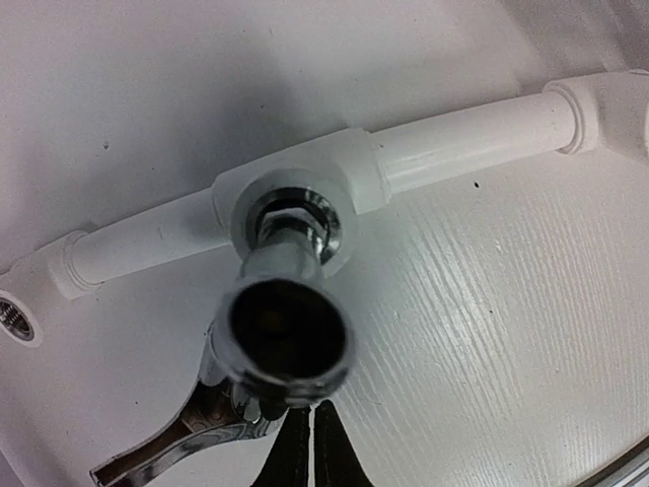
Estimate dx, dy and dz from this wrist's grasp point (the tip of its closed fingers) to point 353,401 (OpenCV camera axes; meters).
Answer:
(0.018, 0.029, 0.064)

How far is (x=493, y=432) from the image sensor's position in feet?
0.491

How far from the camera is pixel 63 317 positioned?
178 mm

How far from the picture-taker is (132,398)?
17.6cm

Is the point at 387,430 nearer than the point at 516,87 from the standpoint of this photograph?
No

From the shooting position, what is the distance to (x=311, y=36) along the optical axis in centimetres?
14.5

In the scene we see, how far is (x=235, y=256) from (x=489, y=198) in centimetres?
11.9

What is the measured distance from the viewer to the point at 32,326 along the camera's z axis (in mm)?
120

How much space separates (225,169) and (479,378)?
16.0cm

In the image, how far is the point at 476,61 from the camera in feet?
0.447

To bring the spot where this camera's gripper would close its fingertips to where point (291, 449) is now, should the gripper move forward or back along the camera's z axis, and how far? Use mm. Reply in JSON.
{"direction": "back", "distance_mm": 27}

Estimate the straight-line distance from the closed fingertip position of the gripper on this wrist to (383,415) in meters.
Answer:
0.080

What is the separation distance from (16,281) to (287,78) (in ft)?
0.533

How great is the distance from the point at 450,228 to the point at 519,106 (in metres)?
0.061

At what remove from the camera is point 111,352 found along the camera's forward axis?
17.4 centimetres

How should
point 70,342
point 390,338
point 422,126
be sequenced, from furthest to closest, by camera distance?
1. point 70,342
2. point 390,338
3. point 422,126

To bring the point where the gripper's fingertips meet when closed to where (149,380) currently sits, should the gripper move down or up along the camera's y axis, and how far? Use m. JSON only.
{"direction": "down", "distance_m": 0.031}

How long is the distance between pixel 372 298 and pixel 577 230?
10.9cm

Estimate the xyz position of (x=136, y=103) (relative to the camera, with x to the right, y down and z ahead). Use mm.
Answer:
(-96, -71, 159)

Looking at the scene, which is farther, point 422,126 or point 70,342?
point 70,342

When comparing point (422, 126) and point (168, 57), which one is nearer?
point (422, 126)

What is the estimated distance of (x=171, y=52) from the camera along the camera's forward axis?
0.505 ft

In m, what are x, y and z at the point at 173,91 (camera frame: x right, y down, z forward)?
(-0.072, -0.074, 0.156)

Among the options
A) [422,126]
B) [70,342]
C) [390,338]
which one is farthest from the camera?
[70,342]

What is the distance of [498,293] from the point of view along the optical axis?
0.144 meters

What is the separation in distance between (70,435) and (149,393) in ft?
0.374

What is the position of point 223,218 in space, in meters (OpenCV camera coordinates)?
(-0.035, -0.007, 0.129)
